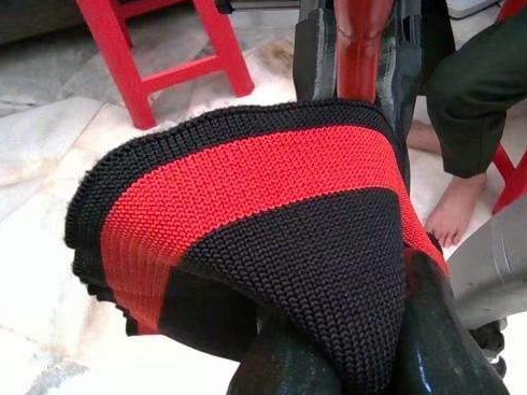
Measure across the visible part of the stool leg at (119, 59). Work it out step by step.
Real size: about 5.6 cm
Edge pixels: (107, 65), (132, 54)
Size in pixels = sqrt((132 - 107)^2 + (65 - 54)^2) = 27 px
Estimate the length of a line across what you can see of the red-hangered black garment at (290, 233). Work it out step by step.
Real size: about 5.3 cm
Edge pixels: (98, 162), (404, 276)
Size in pixels = sqrt((404 - 98)^2 + (276 - 162)^2) = 327 px
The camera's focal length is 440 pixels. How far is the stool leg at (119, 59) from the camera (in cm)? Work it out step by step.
Distance = focal length * real size / size in pixels = 440 * 5.6 / 27 = 91.3 cm
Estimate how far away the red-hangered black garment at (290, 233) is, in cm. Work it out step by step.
Distance = focal length * real size / size in pixels = 440 * 5.3 / 327 = 7.1 cm
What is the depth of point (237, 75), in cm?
108.5
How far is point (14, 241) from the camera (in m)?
1.063
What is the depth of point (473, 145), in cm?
78.9
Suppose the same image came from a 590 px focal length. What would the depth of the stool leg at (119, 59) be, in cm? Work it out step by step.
Distance = focal length * real size / size in pixels = 590 * 5.6 / 27 = 122.4 cm
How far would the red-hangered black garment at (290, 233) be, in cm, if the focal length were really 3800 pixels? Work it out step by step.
Distance = focal length * real size / size in pixels = 3800 * 5.3 / 327 = 61.6 cm
